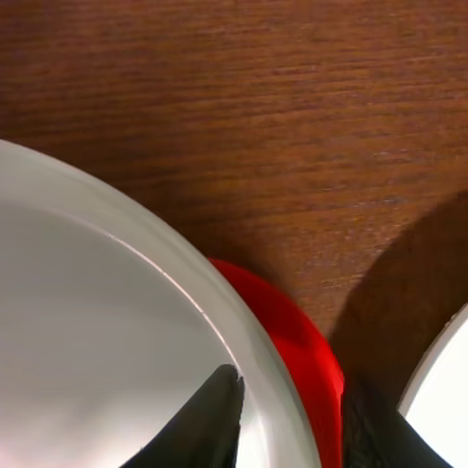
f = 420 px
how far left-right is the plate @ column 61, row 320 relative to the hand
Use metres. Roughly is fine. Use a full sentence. The lateral offset of the plate @ column 61, row 320 from the gripper fingertips is 0.06 m left.
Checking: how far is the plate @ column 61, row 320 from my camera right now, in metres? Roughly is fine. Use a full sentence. The z-distance from the camera to the plate @ column 61, row 320 is 0.11 m.
